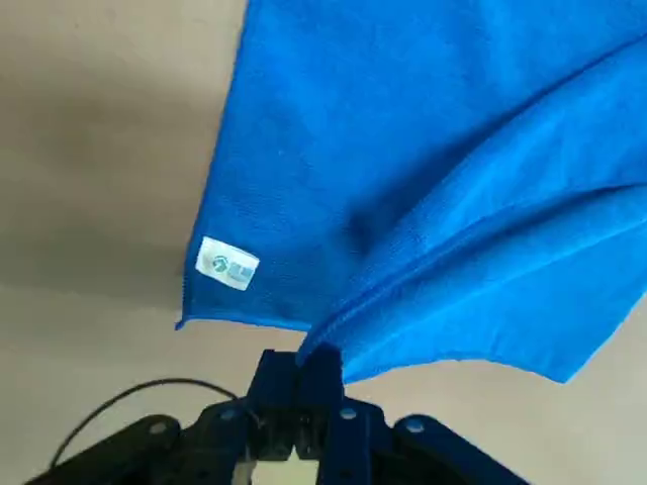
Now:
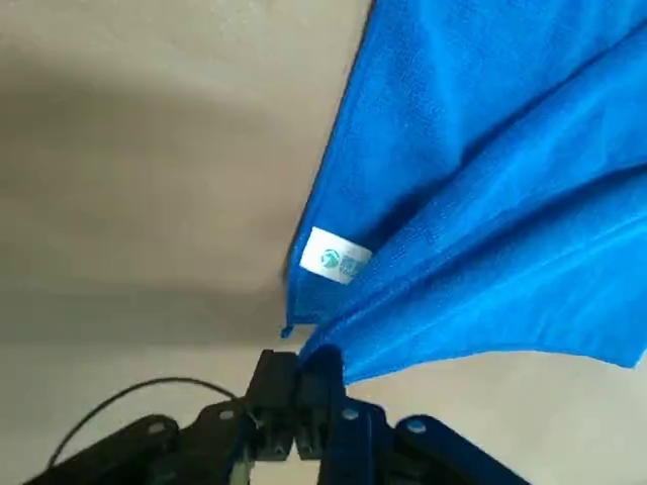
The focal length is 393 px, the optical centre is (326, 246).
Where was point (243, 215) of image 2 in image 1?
[138, 223]
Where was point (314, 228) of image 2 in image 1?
[205, 237]
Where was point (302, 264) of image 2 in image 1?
[197, 267]
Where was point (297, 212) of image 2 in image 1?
[188, 223]
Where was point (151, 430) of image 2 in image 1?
on the gripper
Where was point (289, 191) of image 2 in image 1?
[178, 205]
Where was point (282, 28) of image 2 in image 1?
[157, 73]
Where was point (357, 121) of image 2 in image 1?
[234, 148]
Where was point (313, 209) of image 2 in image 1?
[204, 219]
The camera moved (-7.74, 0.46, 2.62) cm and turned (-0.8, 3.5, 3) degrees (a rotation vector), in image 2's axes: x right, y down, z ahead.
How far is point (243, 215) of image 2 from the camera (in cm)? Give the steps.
Match in image 1: (138, 223)
Lens distortion: small
Corrected for the turn = (138, 223) rotated by (0.8, -3.5, -3) degrees = (106, 228)
Parallax in x = 106 - 243 = -137 px
Pixels from centre = 106 - 326 = -220 px
Depth = (focal length * move right - pixels from centre * move ahead) / parallax = (393 * (-7.74) - (-220) * 2.62) / (-137) = (-3041.82 - (-576.4)) / (-137) = -2465.42 / (-137) = 18.0 cm
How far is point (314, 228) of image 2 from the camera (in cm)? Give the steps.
Match in image 1: (205, 237)
Lens distortion: small
Corrected for the turn = (205, 237) rotated by (0.8, -3.5, -3) degrees = (178, 238)
Parallax in x = 178 - 314 = -136 px
Pixels from centre = 178 - 326 = -148 px
Depth = (focal length * move right - pixels from centre * move ahead) / parallax = (393 * (-7.74) - (-148) * 2.62) / (-136) = (-3041.82 - (-387.76)) / (-136) = -2654.06 / (-136) = 19.5 cm
